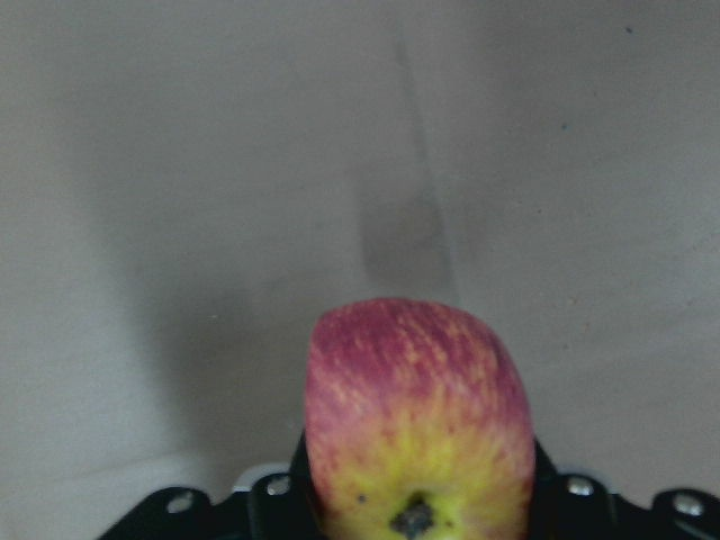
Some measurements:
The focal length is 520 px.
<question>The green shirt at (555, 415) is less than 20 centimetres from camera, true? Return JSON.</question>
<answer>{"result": null}</answer>
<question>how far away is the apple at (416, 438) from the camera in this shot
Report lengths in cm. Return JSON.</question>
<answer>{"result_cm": 10.5}</answer>
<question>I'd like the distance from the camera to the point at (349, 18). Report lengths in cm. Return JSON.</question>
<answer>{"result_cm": 20.1}</answer>
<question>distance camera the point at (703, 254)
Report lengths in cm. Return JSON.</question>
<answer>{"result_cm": 22.1}</answer>
